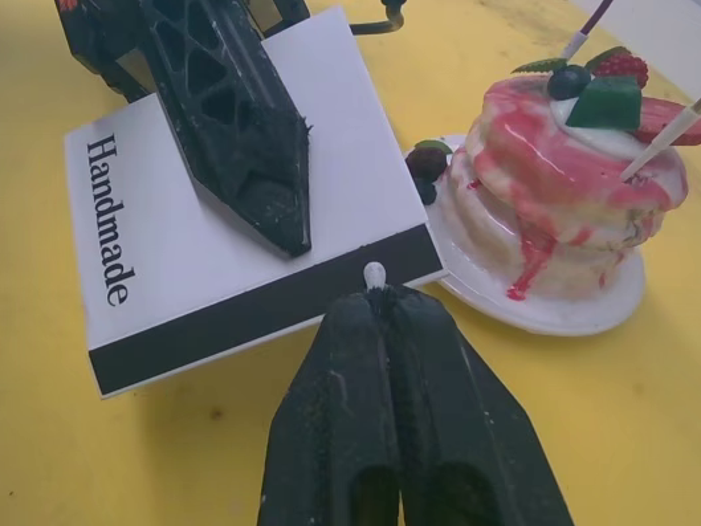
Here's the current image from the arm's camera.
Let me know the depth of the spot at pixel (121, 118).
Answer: 14.0 centimeters
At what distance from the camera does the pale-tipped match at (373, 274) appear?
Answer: 10.9 centimeters
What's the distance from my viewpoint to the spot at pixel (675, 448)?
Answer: 19.7 centimeters
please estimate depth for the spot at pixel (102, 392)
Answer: 11.7 centimeters
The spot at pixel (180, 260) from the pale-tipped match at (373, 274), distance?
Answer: 4.7 centimeters
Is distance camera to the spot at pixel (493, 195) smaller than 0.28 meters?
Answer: yes
